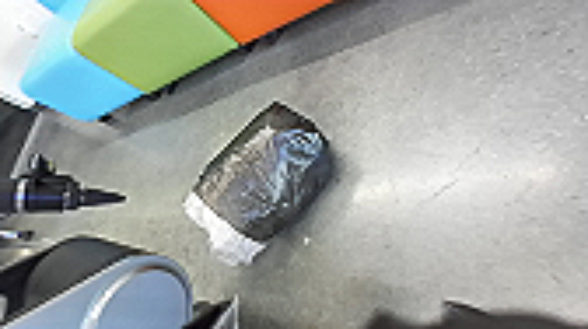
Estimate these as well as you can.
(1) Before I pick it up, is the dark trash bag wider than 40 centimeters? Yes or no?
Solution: No
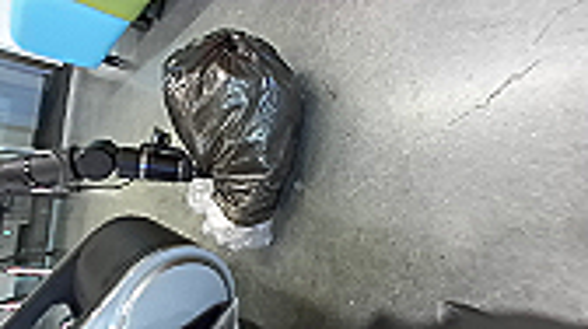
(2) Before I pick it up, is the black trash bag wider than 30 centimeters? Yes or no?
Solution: No
